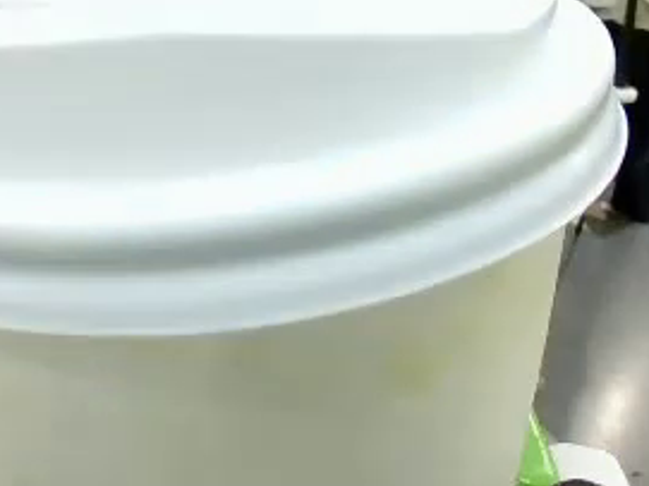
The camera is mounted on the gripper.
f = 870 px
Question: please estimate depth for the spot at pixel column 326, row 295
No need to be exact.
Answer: 6 centimeters

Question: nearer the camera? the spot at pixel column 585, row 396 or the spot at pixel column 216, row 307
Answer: the spot at pixel column 216, row 307

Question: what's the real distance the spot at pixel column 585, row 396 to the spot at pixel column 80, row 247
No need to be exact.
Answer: 256 centimeters

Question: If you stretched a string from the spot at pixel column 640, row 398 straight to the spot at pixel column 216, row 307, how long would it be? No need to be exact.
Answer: 259 centimeters

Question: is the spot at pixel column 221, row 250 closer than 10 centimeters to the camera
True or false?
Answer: true

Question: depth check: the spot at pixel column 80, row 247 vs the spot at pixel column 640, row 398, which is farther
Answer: the spot at pixel column 640, row 398

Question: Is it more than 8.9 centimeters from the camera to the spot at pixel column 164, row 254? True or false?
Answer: false

